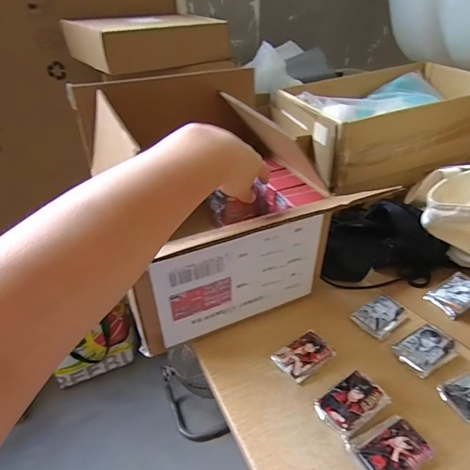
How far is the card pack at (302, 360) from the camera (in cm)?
58.1
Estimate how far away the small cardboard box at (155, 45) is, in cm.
84.5
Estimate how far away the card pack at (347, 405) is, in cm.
51.5
